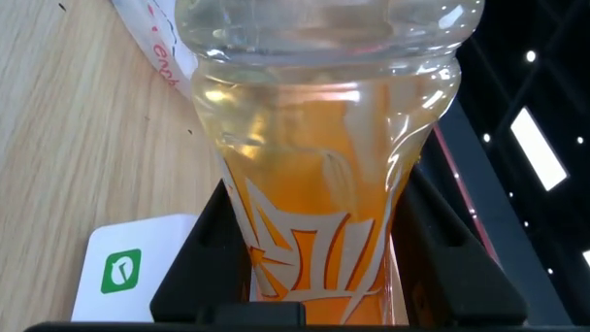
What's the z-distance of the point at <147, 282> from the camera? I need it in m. About 0.145 m.
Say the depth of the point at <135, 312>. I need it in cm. About 13.8 cm.
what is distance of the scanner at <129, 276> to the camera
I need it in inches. About 5.8 in.
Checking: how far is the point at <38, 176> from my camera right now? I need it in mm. About 150 mm.
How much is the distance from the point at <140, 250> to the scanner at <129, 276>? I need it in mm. About 12 mm.
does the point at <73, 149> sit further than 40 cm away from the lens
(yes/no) No.
